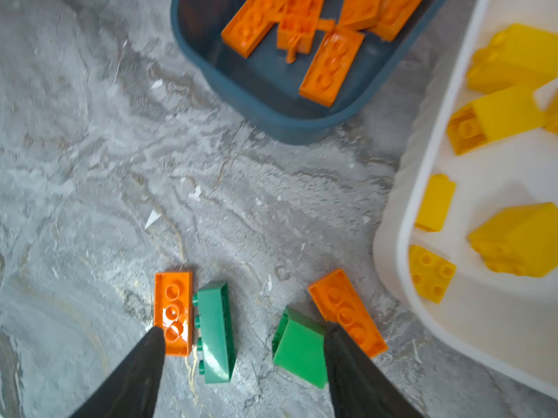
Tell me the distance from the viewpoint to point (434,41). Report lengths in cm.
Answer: It's about 23.7 cm away.
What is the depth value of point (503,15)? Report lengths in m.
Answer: Estimated at 0.206 m.
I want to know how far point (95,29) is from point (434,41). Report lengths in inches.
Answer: I get 13.6 in.
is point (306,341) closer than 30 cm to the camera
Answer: Yep.
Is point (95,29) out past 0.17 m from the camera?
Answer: Yep.
